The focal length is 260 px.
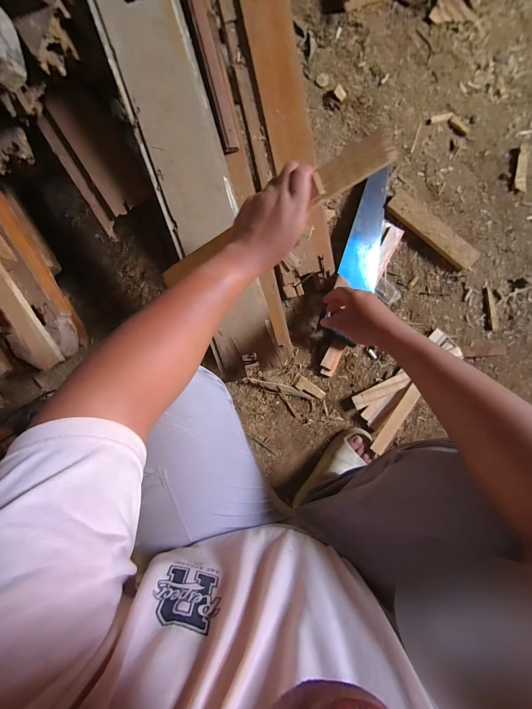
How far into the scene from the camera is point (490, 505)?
10.50 inches

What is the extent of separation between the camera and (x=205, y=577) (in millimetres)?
244

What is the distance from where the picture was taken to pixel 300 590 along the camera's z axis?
0.814 feet

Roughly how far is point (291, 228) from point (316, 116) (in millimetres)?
534

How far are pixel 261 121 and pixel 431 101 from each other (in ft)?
1.44

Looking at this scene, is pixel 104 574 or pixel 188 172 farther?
pixel 188 172

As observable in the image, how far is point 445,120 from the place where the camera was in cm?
62.7

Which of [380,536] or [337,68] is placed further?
[337,68]

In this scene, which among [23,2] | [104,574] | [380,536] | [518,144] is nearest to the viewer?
[104,574]

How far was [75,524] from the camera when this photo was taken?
0.555ft

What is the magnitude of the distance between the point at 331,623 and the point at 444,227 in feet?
2.56

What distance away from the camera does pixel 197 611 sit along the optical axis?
209 mm

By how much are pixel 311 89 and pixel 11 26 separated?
0.58m

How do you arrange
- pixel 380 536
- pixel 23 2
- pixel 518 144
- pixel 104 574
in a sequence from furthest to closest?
pixel 518 144
pixel 23 2
pixel 380 536
pixel 104 574

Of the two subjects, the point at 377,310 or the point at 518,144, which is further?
the point at 518,144

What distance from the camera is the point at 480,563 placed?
26.8 cm

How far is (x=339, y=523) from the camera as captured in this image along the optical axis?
0.40 meters

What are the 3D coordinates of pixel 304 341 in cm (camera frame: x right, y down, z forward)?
(10.5, -3.5, 70.3)

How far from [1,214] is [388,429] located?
973 millimetres

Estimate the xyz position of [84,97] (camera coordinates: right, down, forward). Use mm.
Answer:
(-320, -454, 457)

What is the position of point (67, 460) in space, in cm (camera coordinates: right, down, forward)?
(-14.8, 7.9, 19.3)

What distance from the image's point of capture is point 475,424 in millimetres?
278

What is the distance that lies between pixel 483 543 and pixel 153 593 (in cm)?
32.4
